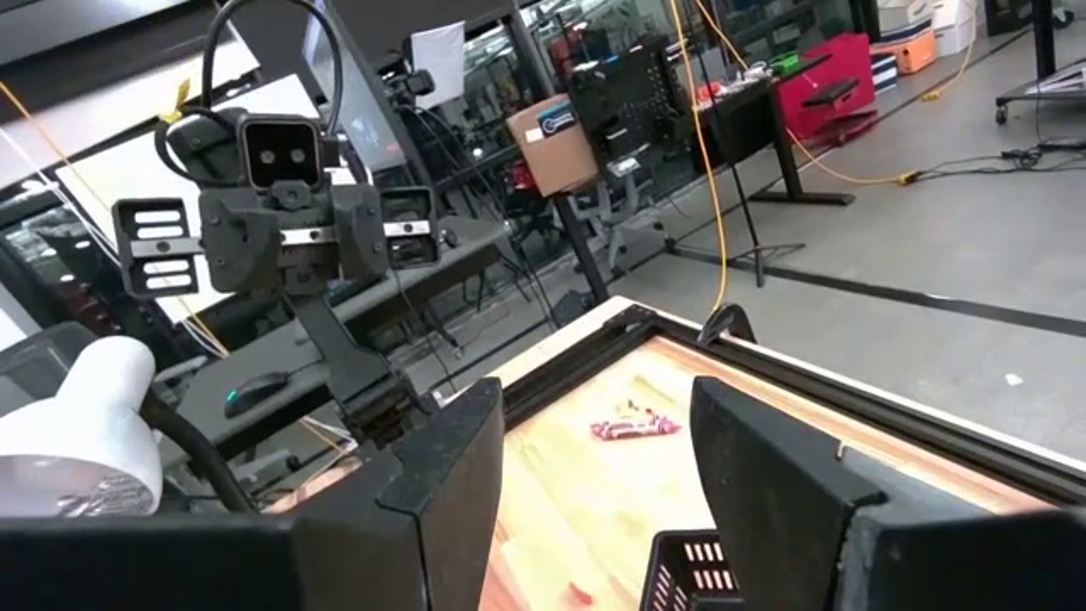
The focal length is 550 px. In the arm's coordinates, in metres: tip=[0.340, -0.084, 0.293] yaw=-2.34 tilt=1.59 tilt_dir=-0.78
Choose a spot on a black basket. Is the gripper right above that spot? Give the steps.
Black basket: pixel (691, 584)
Spot straight below the gripper: below the image
Offset right in the image ≈ -0.024 m
Offset up in the image ≈ 0.208 m
Image right, in the arm's axes = (cos(yaw), sin(yaw)) = (cos(-2.34), sin(-2.34)) = (-0.696, -0.718)
Image up, in the arm's axes = (-sin(yaw), cos(yaw)) = (0.718, -0.696)
Move = offset right · image right + offset up · image up = -0.024 · (-0.696, -0.718) + 0.208 · (0.718, -0.696) = (0.166, -0.128) m
New position = tip + move = (0.340, -0.084) + (0.166, -0.128) = (0.506, -0.212) m
Length of the move = √(0.166² + (-0.128)²) = 0.210 m
Lined up (within 0.02 m)? 0.210 ≥ 0.02, so no
